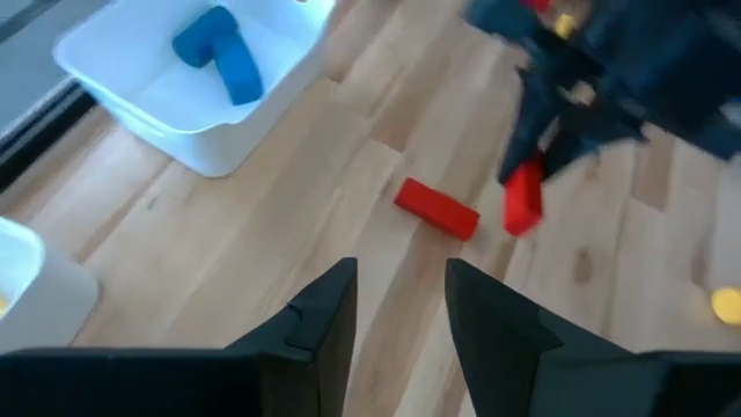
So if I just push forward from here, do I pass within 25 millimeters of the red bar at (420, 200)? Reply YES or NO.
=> NO
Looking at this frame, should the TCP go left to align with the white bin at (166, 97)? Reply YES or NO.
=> YES
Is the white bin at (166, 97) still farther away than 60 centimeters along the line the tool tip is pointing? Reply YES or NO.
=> NO
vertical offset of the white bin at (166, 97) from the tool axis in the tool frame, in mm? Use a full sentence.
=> The gripper's vertical error to the white bin at (166, 97), expressed in its own frame, is 36 millimeters up.
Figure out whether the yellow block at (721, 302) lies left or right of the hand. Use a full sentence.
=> To grasp the yellow block at (721, 302), the jaws have to slide right.
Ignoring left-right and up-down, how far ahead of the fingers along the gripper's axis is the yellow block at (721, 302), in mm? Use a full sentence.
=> In the pointing direction, the distance still to close between the jaws and the yellow block at (721, 302) is 186 millimeters.
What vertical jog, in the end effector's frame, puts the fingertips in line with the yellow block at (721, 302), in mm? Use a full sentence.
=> For the arm to point straight at the yellow block at (721, 302), its up/down shift in the gripper frame is 132 millimeters down.
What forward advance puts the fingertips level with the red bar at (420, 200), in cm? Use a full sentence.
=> Ignoring sideways offset, the red bar at (420, 200) is ahead of the fingertips along the tool axis by 22.2 centimeters.
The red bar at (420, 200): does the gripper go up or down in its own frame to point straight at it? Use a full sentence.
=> In the gripper frame, pointing straight at the red bar at (420, 200) requires the gripper to move down.
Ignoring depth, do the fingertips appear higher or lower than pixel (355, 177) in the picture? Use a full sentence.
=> In the picture, the fingertips appear lower than pixel (355, 177).
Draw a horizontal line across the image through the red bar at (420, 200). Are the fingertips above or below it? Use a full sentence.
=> The fingertips appear below the red bar at (420, 200) in the image.
